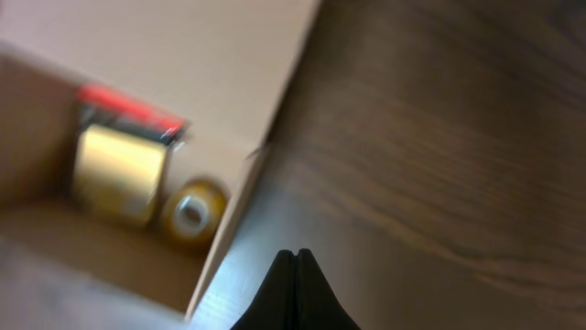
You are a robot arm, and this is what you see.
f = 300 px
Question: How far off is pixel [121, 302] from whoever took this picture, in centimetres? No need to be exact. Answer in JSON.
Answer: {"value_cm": 33}

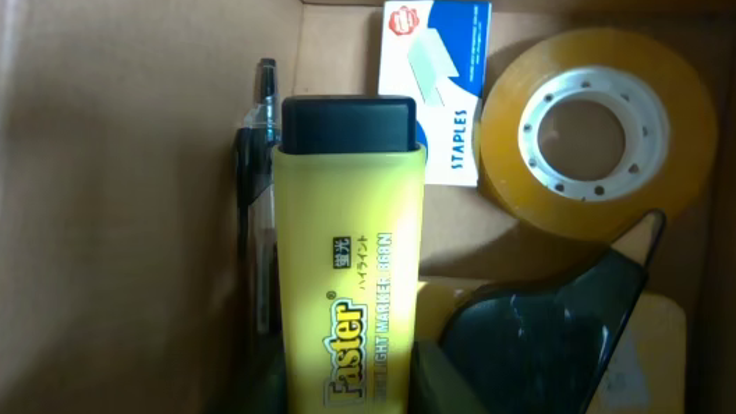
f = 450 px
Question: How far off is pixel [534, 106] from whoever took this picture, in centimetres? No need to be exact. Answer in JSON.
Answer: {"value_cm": 13}

